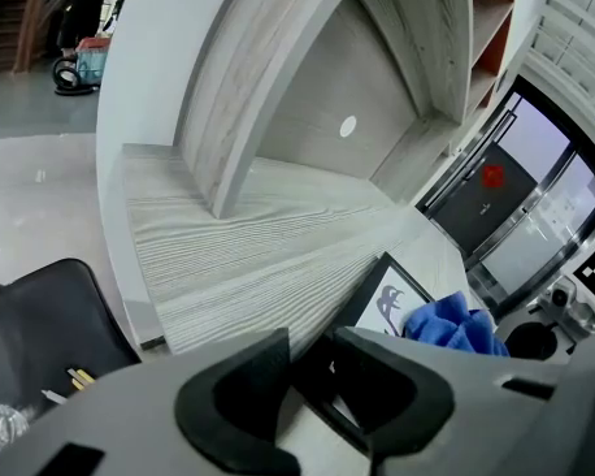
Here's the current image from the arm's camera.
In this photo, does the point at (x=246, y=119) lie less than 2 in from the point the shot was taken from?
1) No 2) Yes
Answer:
1)
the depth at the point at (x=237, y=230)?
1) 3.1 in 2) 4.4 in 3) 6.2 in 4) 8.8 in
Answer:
3)
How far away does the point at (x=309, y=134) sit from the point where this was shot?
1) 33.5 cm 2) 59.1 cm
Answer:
1)
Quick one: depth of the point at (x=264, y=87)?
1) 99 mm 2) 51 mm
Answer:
1)
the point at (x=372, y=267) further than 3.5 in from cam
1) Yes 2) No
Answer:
1)
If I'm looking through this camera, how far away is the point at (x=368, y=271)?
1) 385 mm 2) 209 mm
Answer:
2)
